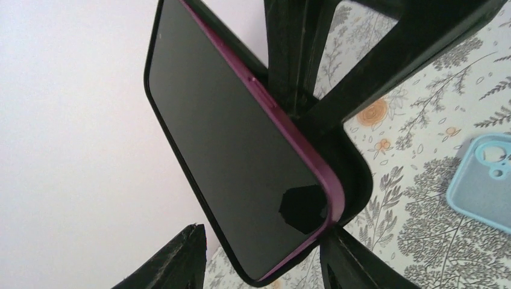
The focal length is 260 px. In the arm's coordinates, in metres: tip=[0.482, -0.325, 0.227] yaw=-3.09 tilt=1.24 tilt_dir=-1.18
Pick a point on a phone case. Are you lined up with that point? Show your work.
Phone case: pixel (479, 186)
Going straight down, the gripper lands at: (284, 246)
Gap right in the image ≈ 0.061 m
Gap up in the image ≈ 0.078 m
Image right, in the arm's axes = (cos(yaw), sin(yaw)) = (cos(-3.09), sin(-3.09)) = (-0.999, -0.052)
Image up, in the arm's axes = (-sin(yaw), cos(yaw)) = (0.052, -0.999)
Move = gap right × image right + gap up × image up = 0.061 × (-0.999, -0.052) + 0.078 × (0.052, -0.999) = (-0.057, -0.081) m
Target = tip + move = (0.482, -0.325) + (-0.057, -0.081) = (0.425, -0.406) m
Length of the move = √((-0.057)² + (-0.081)²) = 0.099 m
Lined up (within 0.02 m)? 0.099 ≥ 0.02, so no
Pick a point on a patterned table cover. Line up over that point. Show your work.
Patterned table cover: pixel (412, 132)
Going straight down, the gripper lands at: (284, 246)
Gap right in the image ≈ 0.033 m
Gap up in the image ≈ 0.157 m
Image right, in the arm's axes = (cos(yaw), sin(yaw)) = (cos(-3.09), sin(-3.09)) = (-0.999, -0.052)
Image up, in the arm's axes = (-sin(yaw), cos(yaw)) = (0.052, -0.999)
Move = gap right × image right + gap up × image up = 0.033 × (-0.999, -0.052) + 0.157 × (0.052, -0.999) = (-0.025, -0.159) m
Target = tip + move = (0.482, -0.325) + (-0.025, -0.159) = (0.457, -0.484) m
Length of the move = √((-0.025)² + (-0.159)²) = 0.161 m
Already lined up (within 0.02 m)? 0.161 ≥ 0.02, so no
